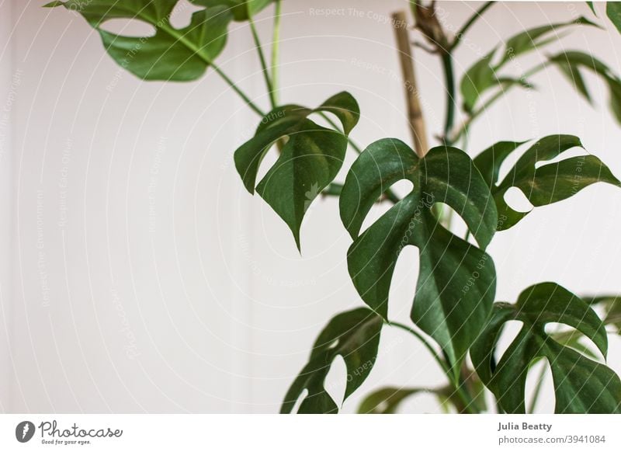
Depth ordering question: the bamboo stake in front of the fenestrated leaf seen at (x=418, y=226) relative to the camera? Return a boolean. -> false
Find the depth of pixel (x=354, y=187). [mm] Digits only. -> 492
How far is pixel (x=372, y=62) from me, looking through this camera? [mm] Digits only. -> 683
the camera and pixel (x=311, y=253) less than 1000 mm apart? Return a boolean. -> true
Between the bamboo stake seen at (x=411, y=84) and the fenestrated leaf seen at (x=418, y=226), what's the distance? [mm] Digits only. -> 155
